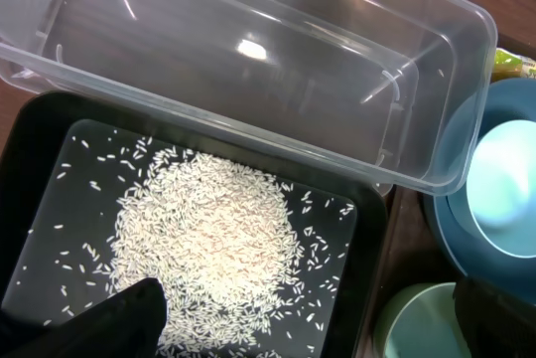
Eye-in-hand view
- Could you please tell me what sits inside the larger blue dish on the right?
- A lighter blue bowl
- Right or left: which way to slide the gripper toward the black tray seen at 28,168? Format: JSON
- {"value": "left"}
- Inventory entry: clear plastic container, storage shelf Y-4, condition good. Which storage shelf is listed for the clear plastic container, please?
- The clear plastic container is listed under storage shelf Y-4.
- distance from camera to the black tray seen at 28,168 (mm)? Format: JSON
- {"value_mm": 231}
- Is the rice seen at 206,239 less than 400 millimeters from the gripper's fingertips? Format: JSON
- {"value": true}
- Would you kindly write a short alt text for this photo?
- White rice grains are heaped on a black tray beside a clear plastic container and some bowls.
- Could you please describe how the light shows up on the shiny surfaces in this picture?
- Bright reflections appear on the clear plastic, and the light glares on the pale bowl at the right.
